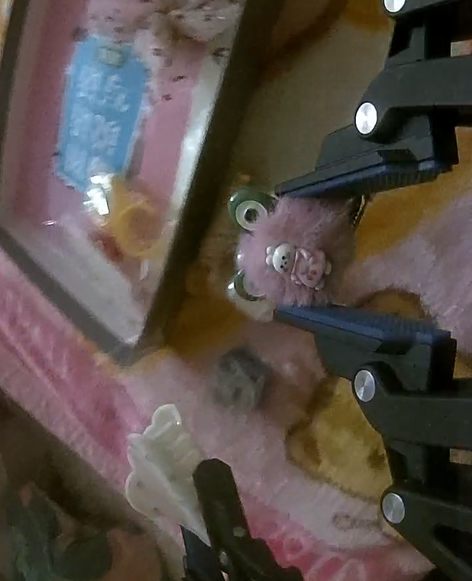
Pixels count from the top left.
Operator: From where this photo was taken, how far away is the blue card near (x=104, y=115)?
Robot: 26.4 cm
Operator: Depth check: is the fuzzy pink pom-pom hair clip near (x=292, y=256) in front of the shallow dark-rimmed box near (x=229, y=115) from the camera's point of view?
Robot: yes
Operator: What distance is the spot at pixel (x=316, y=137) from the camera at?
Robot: 20.0 cm
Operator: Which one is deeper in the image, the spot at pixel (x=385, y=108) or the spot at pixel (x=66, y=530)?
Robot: the spot at pixel (x=66, y=530)
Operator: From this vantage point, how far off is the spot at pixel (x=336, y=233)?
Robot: 11.2 cm
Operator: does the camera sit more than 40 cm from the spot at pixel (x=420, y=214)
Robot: no
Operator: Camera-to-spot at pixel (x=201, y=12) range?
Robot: 17.5 cm
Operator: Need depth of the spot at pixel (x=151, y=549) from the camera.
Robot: 45.7 cm
